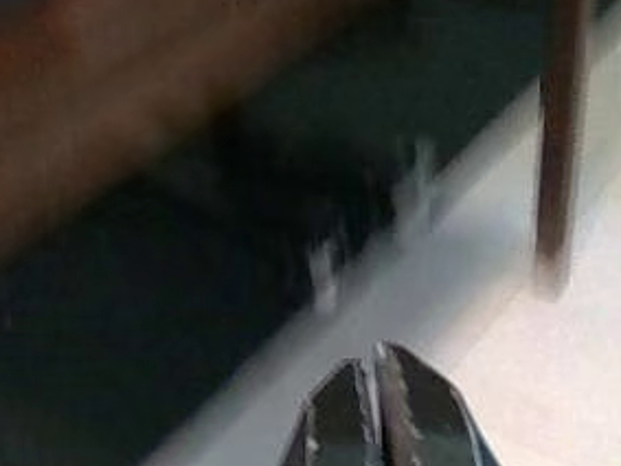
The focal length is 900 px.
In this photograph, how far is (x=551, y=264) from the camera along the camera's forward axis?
4.126ft

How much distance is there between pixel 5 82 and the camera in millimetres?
391

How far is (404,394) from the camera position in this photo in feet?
0.303

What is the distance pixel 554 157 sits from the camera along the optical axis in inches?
45.51

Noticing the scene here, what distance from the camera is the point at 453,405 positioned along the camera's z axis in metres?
0.091

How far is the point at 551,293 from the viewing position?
125.5 cm

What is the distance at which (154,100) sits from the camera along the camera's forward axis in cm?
48.8

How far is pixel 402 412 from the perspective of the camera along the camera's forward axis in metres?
0.090
